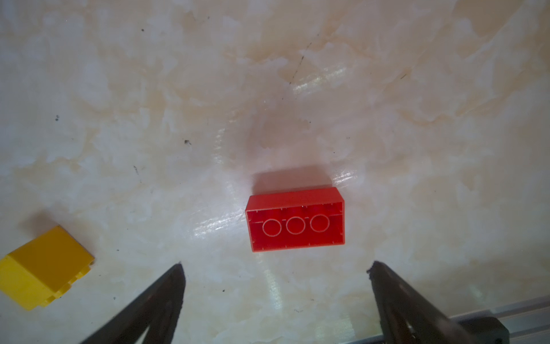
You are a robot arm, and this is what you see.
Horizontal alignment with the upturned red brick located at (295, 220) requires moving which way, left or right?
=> right
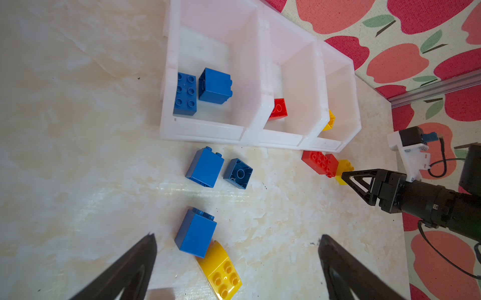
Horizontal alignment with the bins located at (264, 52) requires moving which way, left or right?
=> right
